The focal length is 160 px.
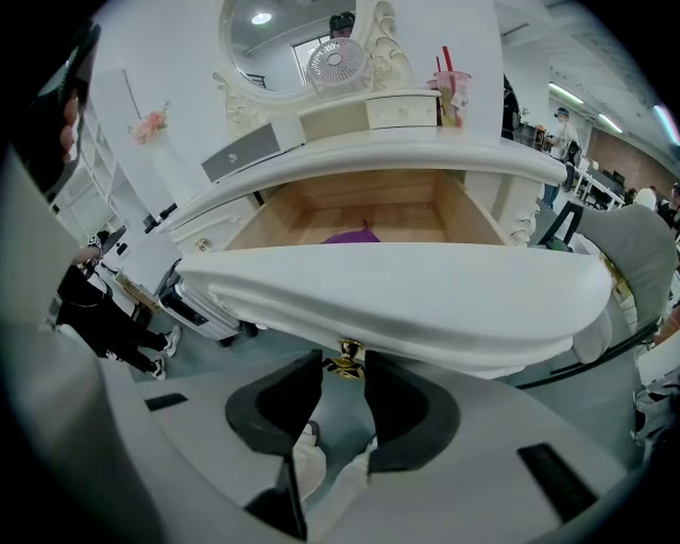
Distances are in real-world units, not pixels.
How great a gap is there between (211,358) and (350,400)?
0.93 m

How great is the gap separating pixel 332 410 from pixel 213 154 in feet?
3.05

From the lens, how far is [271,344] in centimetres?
80.4

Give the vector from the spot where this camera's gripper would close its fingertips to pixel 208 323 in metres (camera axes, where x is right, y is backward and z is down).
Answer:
(-0.667, -0.543, 0.202)

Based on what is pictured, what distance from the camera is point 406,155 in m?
0.14

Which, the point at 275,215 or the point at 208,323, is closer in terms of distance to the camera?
the point at 275,215

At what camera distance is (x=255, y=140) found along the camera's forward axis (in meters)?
0.25

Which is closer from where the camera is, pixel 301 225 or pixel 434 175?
pixel 434 175

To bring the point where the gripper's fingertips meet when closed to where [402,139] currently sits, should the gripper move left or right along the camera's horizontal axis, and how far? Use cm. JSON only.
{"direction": "right", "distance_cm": 7.0}

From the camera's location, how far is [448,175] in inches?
7.72

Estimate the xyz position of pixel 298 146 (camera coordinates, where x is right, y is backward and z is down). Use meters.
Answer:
(-0.107, -0.318, -0.304)

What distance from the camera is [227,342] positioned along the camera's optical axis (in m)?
0.82

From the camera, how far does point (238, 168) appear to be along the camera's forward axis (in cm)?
29.5

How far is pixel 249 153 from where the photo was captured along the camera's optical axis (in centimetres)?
26.8

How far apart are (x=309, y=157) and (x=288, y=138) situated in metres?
0.20

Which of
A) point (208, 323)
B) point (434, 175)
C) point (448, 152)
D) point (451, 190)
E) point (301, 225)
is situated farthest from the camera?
point (208, 323)

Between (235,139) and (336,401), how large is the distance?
0.89 metres

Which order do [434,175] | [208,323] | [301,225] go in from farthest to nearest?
[208,323], [301,225], [434,175]

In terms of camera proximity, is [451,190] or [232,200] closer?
[451,190]

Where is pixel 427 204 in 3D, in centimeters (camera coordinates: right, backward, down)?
(16.5, -27.7, -13.3)

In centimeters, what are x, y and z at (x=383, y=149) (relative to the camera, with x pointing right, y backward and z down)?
(4.3, -14.2, -13.1)

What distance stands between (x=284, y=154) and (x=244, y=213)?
138 mm

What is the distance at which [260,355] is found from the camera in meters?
0.77

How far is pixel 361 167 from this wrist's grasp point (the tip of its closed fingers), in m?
0.19

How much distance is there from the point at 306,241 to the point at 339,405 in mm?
651

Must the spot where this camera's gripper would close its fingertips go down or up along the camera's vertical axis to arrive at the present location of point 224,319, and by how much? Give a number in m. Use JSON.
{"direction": "down", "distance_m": 0.184}

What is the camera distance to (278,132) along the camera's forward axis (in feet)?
0.80
